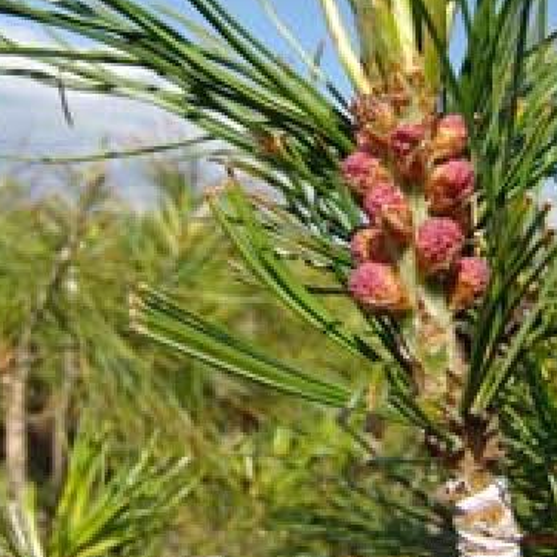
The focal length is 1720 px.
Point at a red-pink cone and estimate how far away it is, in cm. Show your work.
Location: (390, 211)
Edges: (374, 186), (408, 240)
Size in the image = sqrt((408 - 374)**2 + (240 - 186)**2) = 64 px
Physical size ~ 1.1 cm
Distance = focal length * physical size / size in the image = 1720 * 1.1 / 64 = 29.6 cm
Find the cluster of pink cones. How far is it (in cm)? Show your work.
Location: (411, 210)
Edges: (386, 100), (411, 308)
Size in the image = sqrt((411 - 386)**2 + (308 - 100)**2) = 209 px
Physical size ~ 3.7 cm
Distance = focal length * physical size / size in the image = 1720 * 3.7 / 209 = 30.4 cm
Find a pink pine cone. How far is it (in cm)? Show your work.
Location: (379, 288)
Edges: (353, 271), (408, 308)
Size in the image = sqrt((408 - 353)**2 + (308 - 271)**2) = 66 px
Physical size ~ 1.2 cm
Distance = focal length * physical size / size in the image = 1720 * 1.2 / 66 = 31.3 cm
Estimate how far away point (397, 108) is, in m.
0.309
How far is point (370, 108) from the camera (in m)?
0.309
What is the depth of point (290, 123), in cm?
32.7
